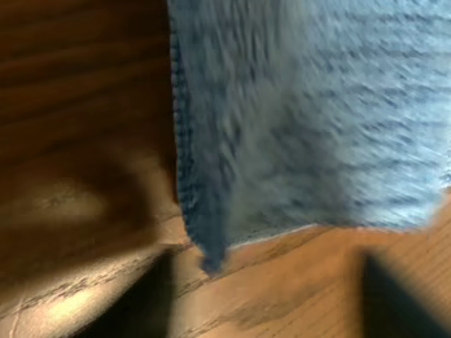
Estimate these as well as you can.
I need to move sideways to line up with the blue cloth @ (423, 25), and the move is 1.7 inches to the right.
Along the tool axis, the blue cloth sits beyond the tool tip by 1.6 inches.
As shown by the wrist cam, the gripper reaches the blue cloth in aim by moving up.
